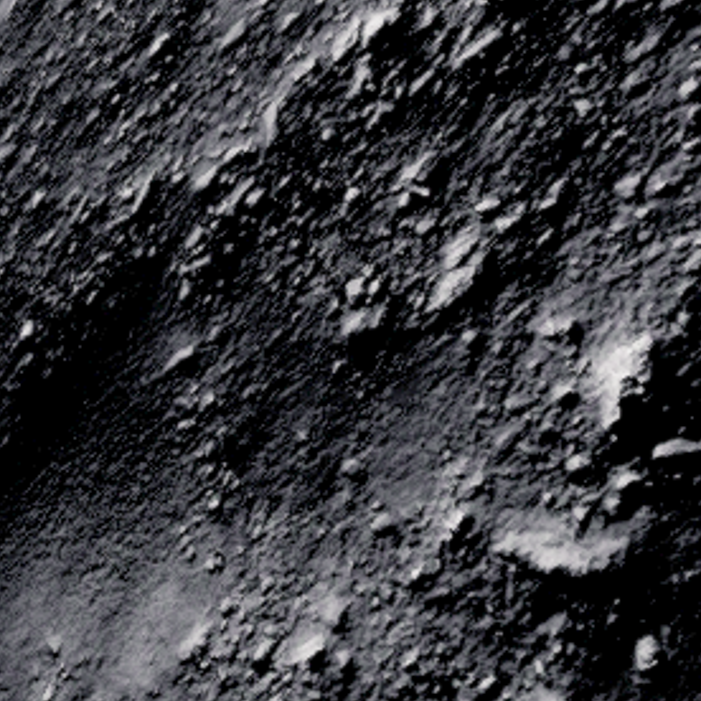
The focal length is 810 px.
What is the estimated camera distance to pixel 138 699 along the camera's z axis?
153 cm

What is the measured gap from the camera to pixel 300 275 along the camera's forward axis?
1694 millimetres

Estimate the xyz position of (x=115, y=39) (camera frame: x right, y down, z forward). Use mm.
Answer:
(-793, -1043, 2621)

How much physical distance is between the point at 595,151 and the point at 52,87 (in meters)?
2.12

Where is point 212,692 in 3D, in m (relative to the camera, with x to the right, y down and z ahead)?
(-0.25, 0.60, 1.44)

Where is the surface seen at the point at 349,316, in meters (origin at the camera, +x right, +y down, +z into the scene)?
(-0.01, -0.07, 1.57)

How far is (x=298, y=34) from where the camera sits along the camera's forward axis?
79.4 inches

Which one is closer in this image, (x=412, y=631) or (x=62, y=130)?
(x=412, y=631)

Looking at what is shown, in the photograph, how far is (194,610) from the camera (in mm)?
1529

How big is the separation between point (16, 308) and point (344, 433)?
53.4 inches

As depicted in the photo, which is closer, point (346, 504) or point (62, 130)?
point (346, 504)

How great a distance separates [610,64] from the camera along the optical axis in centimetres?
143

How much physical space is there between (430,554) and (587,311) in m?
0.44

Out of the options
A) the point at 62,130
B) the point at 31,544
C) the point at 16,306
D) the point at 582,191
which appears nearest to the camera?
the point at 582,191

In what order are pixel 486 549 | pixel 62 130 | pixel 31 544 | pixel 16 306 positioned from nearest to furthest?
pixel 486 549 < pixel 31 544 < pixel 16 306 < pixel 62 130

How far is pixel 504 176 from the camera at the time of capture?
1475 mm

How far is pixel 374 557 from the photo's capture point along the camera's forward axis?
134 cm

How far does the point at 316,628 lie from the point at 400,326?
0.54 metres

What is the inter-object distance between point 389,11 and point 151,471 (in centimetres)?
116

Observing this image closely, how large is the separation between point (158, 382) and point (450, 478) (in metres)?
0.81

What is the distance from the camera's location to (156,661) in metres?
1.54

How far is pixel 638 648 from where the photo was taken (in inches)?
42.4

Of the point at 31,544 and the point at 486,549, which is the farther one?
the point at 31,544
